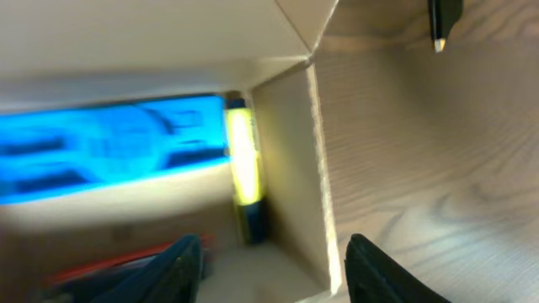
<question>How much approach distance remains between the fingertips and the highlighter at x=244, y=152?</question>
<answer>121 millimetres</answer>
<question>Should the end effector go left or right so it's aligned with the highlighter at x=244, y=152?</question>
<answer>left</answer>
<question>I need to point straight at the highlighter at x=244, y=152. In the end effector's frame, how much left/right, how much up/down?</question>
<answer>left: 20 millimetres / down: 23 millimetres</answer>
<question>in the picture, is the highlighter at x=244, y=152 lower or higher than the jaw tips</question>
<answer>higher</answer>
